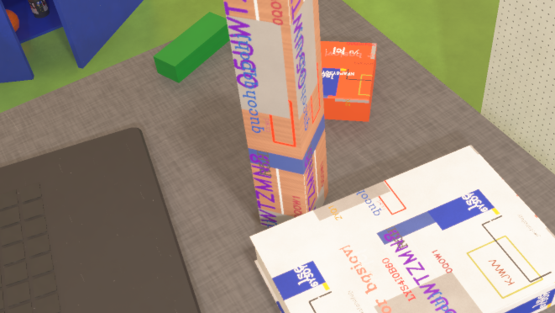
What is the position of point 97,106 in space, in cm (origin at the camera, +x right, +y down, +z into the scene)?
(-16.7, -4.7, 66.3)

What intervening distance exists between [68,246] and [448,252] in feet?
0.917

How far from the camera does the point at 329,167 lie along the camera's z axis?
587mm

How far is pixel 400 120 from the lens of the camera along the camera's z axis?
0.616 meters

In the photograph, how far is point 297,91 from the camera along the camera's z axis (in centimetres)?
43.4

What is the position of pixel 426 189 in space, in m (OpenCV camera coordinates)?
(0.109, 0.024, 0.522)

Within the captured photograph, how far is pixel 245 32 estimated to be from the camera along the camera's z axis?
0.411 m

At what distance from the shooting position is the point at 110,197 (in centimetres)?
56.9

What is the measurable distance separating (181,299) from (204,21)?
1.018 ft

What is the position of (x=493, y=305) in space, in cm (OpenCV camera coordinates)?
(13.7, 9.5, 45.4)

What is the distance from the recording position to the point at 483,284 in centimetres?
46.5

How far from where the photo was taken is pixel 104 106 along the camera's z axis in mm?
662

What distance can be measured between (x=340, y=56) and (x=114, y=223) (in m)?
0.247

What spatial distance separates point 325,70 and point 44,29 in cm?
143.6

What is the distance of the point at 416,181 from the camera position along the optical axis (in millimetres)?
529

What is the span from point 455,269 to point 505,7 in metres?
0.614

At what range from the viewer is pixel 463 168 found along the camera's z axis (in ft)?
1.749
